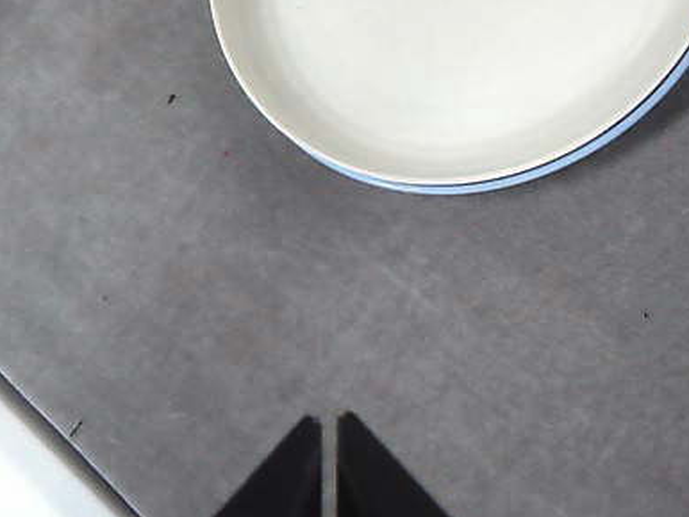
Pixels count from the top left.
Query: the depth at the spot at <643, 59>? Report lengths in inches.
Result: 11.8
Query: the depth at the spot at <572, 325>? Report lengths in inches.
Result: 12.0
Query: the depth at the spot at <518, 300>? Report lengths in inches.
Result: 12.3
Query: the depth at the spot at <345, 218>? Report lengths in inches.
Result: 13.6
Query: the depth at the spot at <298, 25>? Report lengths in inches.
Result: 14.1
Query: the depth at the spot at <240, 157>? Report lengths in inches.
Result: 14.4
